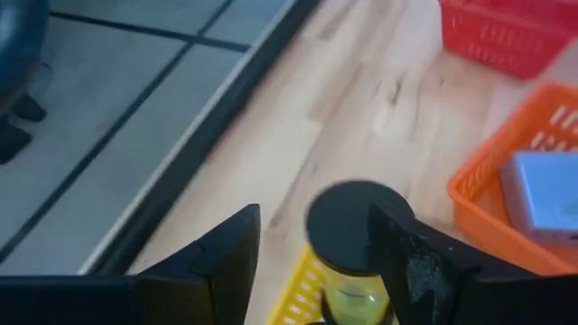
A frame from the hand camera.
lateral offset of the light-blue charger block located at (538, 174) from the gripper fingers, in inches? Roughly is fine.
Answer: 6 in to the right.
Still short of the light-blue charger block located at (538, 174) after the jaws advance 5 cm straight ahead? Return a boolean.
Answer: True
